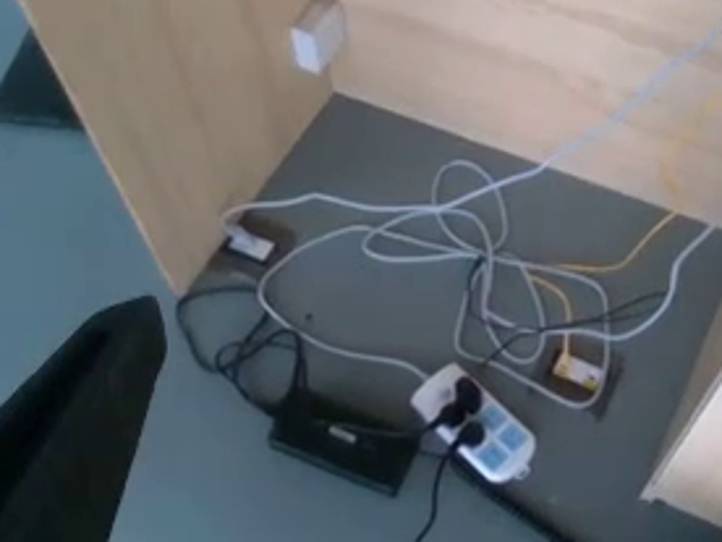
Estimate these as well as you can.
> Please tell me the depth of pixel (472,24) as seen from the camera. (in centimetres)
around 118.2 cm
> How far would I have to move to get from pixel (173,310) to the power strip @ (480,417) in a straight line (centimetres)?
around 46.8 cm
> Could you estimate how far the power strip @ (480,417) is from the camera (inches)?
around 43.3 in
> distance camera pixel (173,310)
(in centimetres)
around 127.4 cm
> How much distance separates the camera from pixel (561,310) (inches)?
around 46.2 in
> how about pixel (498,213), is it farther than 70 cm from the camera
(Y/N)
Y
